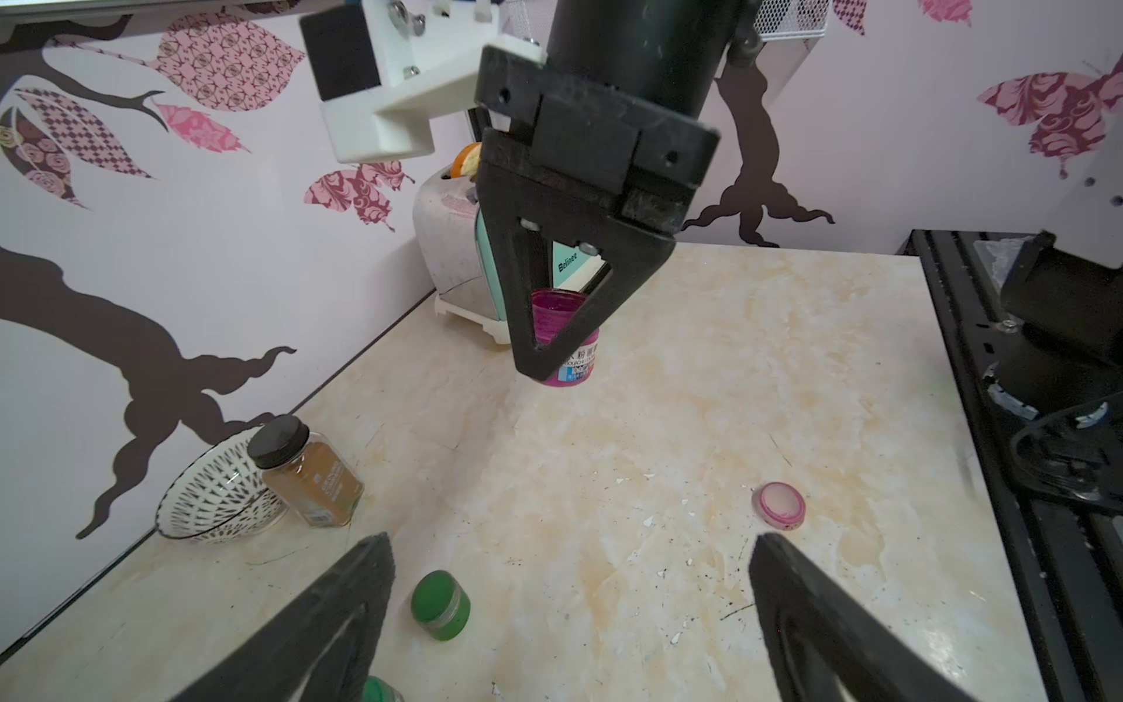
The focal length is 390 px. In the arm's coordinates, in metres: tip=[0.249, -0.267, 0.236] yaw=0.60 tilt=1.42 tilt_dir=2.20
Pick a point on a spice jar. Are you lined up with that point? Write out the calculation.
Spice jar: pixel (310, 474)
Going straight down, the gripper lands: below the picture
Offset right in the picture ≈ -0.254 m
Offset up in the picture ≈ 0.163 m
Picture right, in the arm's axes = (cos(yaw), sin(yaw)) = (cos(0.60), sin(0.60)) = (0.825, 0.565)
Picture up, in the arm's axes = (-sin(yaw), cos(yaw)) = (-0.565, 0.825)
Move = offset right × picture right + offset up × picture up = -0.254 × (0.825, 0.565) + 0.163 × (-0.565, 0.825) = (-0.302, -0.009) m
New position = tip + move = (0.249, -0.267) + (-0.302, -0.009) = (-0.053, -0.276) m
Length of the move = √((-0.302)² + (-0.009)²) = 0.302 m
Lined up (within 0.02 m)? 0.302 ≥ 0.02, so no
